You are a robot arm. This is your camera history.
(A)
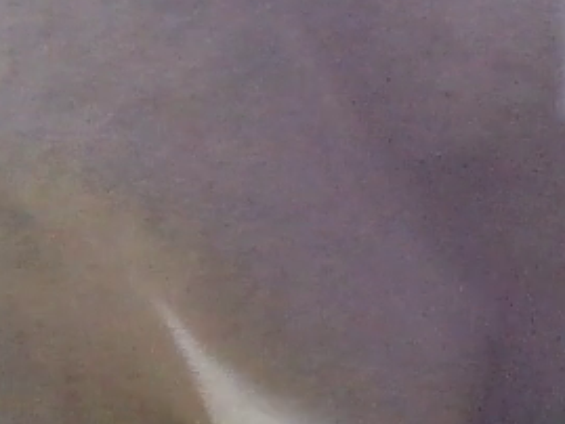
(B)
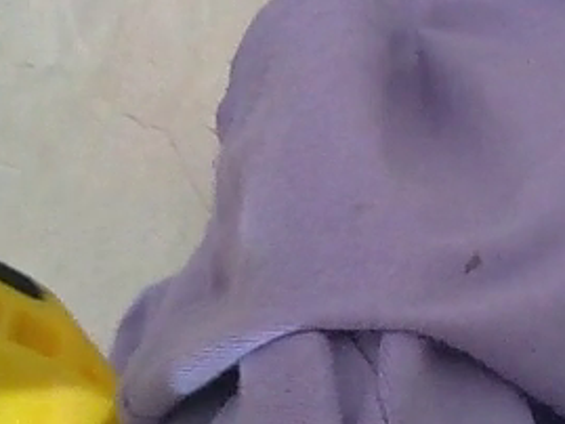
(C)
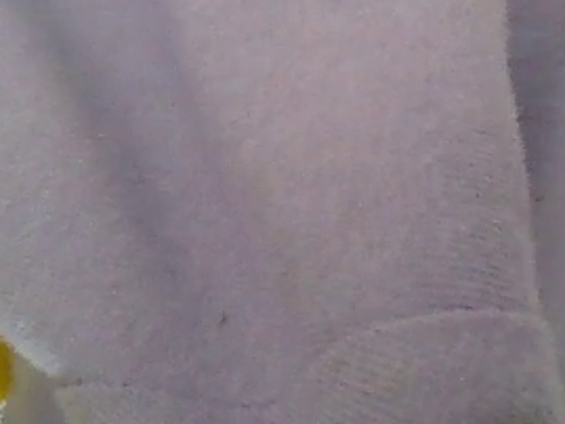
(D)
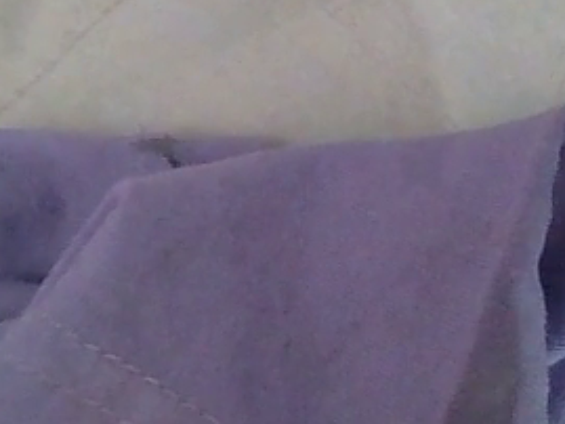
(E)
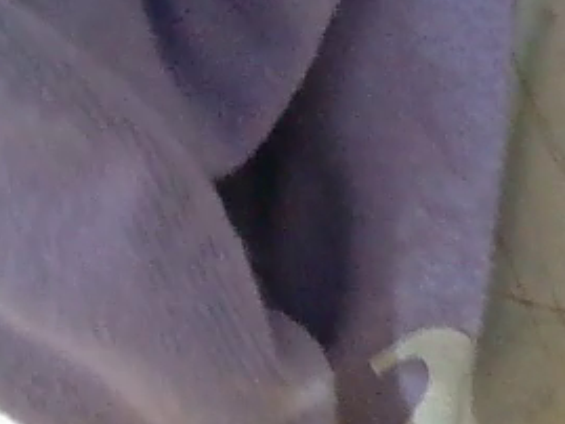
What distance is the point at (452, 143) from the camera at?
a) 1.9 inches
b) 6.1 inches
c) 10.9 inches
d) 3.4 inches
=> d
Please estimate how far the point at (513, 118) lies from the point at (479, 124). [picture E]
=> 0.2 inches
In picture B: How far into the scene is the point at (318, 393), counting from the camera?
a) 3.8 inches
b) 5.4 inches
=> a
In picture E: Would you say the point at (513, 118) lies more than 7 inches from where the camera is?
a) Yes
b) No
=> b
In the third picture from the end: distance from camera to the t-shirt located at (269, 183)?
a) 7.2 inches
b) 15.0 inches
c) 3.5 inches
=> c
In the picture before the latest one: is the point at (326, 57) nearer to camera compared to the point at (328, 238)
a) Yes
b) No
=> b
